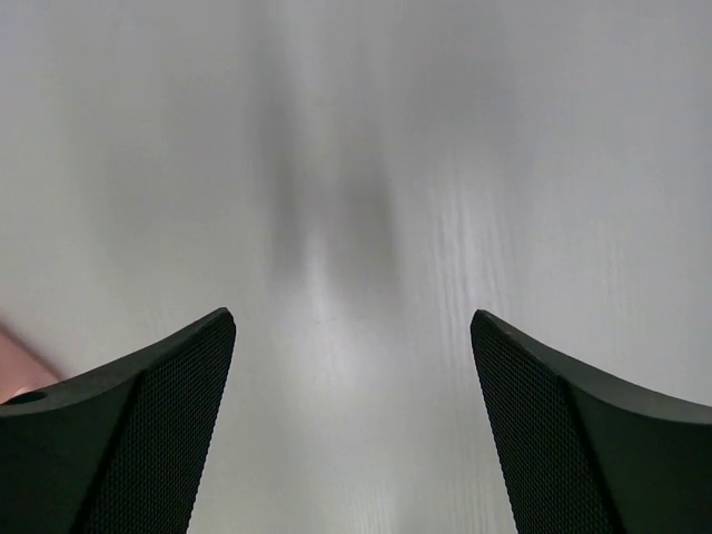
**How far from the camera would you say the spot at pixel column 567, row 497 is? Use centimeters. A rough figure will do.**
Roughly 8 centimeters

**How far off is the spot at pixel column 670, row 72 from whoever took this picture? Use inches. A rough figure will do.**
Roughly 9 inches

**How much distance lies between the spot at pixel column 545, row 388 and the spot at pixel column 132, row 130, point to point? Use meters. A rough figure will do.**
Roughly 0.24 meters

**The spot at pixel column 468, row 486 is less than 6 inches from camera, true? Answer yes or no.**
No

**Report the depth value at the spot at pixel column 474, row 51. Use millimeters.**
Roughly 223 millimeters

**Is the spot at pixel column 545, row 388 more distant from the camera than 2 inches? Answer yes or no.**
Yes

